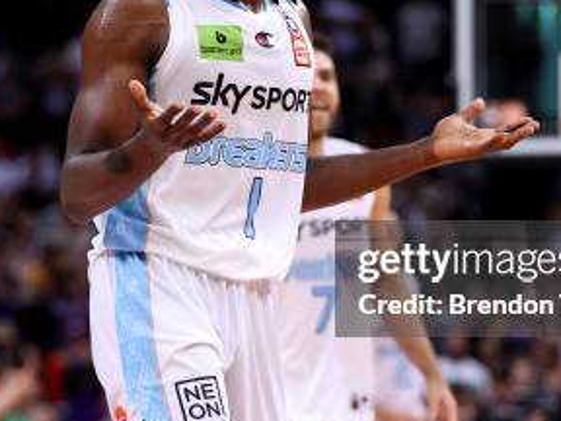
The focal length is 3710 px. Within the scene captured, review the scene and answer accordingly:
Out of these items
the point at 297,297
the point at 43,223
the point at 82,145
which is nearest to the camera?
the point at 82,145

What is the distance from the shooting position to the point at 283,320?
16.3 m

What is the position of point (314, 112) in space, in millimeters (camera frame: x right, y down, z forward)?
(142, -411, 15498)

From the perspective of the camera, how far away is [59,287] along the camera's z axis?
32836 mm

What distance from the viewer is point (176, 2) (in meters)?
10.6

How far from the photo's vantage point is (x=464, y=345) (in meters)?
27.7

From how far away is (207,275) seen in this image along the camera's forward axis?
10599 millimetres

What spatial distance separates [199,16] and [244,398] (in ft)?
3.62

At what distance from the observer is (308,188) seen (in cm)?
1138

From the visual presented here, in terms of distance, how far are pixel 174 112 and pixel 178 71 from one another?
1.39 meters

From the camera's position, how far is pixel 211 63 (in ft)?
34.7

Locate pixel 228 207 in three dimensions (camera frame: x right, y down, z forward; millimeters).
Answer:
(-149, -8, 10687)

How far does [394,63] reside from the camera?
132 ft

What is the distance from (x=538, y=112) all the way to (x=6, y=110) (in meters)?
15.8

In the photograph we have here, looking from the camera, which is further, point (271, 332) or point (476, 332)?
point (476, 332)

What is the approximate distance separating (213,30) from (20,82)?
30748 mm

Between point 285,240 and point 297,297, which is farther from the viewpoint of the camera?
point 297,297

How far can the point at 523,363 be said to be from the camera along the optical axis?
27370mm

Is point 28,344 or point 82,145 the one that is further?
point 28,344

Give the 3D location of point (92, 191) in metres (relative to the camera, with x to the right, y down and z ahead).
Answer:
(-0.50, -0.05, 9.87)

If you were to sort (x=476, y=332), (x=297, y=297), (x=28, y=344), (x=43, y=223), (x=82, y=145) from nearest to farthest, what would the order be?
1. (x=82, y=145)
2. (x=476, y=332)
3. (x=297, y=297)
4. (x=28, y=344)
5. (x=43, y=223)

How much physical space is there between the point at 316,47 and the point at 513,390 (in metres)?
11.3

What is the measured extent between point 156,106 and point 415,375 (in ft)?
46.4
